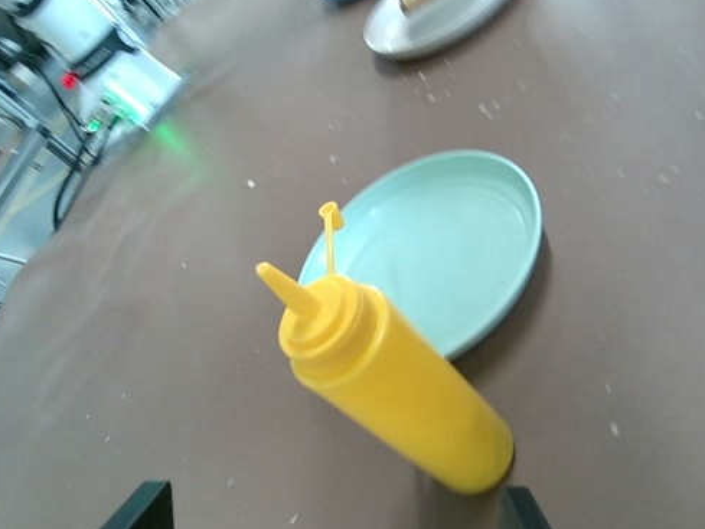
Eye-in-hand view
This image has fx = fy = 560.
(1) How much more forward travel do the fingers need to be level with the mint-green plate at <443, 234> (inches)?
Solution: 11 inches forward.
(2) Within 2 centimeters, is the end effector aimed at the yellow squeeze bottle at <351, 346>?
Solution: No.
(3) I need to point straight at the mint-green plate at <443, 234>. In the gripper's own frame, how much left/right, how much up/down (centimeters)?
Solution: The gripper should go 6 centimeters right and 8 centimeters up.
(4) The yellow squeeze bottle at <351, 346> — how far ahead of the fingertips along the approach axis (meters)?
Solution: 0.04 meters in the pointing direction.
